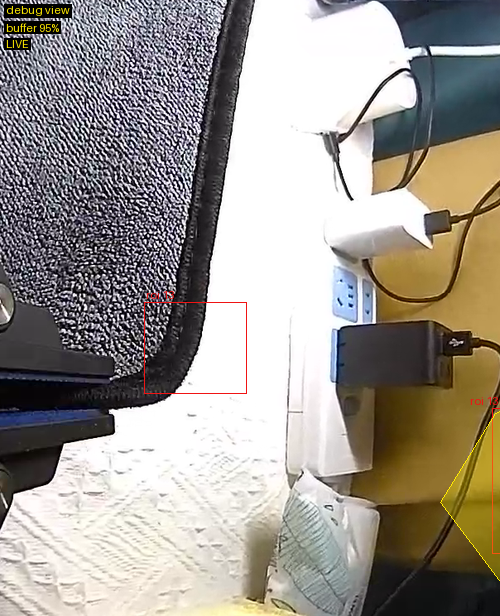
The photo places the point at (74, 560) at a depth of 19.6 cm.
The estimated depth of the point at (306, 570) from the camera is 24.7 cm.
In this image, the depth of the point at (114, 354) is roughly 13.0 cm.
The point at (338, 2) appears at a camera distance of 39.8 cm.
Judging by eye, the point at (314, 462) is 30.8 cm from the camera.
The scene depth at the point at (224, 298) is 29.1 cm.
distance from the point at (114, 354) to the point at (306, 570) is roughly 18.5 cm
